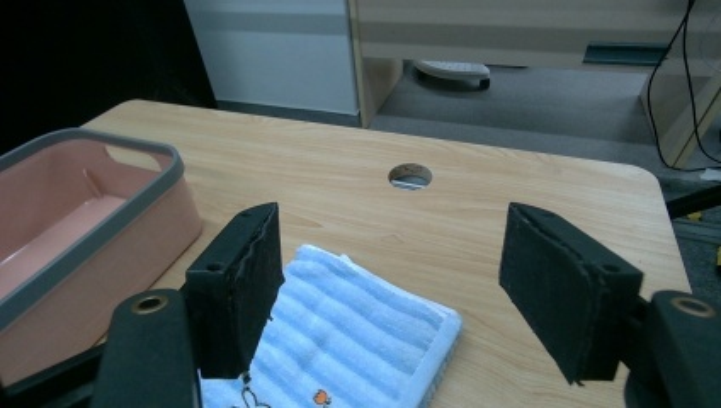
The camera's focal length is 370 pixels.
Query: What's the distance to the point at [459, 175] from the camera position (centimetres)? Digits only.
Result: 41.3
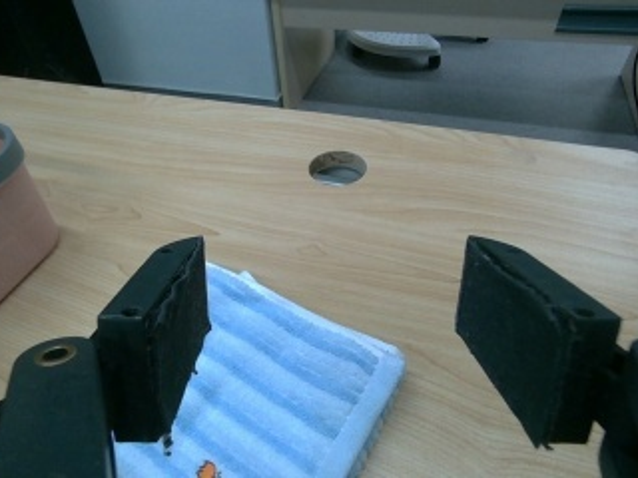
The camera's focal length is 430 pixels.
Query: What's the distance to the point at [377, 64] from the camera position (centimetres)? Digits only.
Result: 180.1
